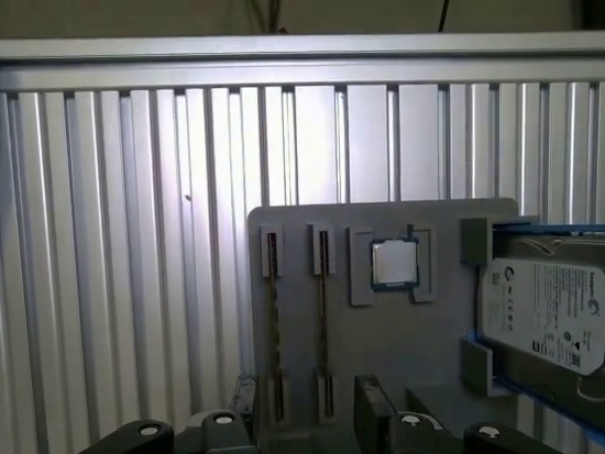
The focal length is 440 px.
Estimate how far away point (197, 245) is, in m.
0.327
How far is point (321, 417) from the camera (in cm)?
31.7
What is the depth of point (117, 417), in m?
0.334
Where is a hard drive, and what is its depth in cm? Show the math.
Position in the image: (552, 296)
Edge pixels: (552, 227), (552, 403)
Size in the image = 403 - 227 = 176 px
True size ≈ 10.5 cm
Depth = focal length · true size / size in the image = 440 · 10.5 / 176 = 26.2 cm
